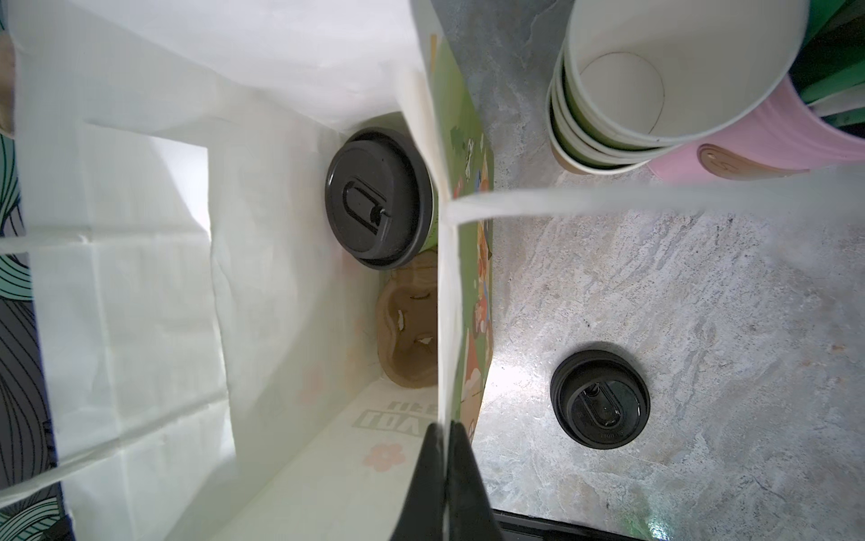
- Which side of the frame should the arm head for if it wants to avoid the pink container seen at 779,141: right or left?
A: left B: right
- A
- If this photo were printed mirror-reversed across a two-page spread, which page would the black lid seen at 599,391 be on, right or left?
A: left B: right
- A
